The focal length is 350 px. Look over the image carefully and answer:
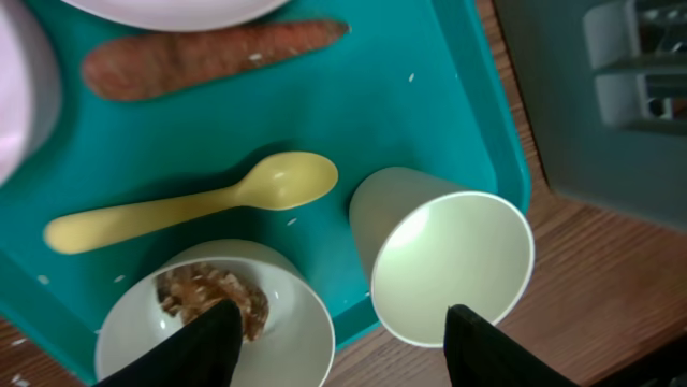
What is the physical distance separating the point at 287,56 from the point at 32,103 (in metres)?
0.105

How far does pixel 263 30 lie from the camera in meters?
0.165

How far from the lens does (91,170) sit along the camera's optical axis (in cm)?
18.5

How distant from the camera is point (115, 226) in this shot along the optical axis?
186 mm

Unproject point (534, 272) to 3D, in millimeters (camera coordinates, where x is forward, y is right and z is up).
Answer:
(276, 151, -62)

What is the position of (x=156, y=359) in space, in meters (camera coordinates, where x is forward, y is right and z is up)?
(0.061, -0.034, -0.029)

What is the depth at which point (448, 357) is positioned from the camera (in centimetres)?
9.4

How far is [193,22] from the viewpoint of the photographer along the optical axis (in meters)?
0.157

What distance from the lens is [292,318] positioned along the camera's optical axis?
221 millimetres

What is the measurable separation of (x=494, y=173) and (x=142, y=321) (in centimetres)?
23.2

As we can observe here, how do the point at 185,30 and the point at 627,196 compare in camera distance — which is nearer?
the point at 185,30

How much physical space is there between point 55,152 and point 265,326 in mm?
154

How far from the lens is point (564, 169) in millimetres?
227

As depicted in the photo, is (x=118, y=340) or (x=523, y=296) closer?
(x=118, y=340)

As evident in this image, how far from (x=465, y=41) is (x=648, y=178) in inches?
4.69

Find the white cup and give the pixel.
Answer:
(450,263)

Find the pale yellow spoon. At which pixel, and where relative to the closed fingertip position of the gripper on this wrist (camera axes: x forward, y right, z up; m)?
[193,199], offset (0.095, -0.081, 0.031)

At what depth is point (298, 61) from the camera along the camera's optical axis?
0.619 feet

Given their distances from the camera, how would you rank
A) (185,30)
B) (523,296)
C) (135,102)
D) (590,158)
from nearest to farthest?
1. (185,30)
2. (135,102)
3. (590,158)
4. (523,296)
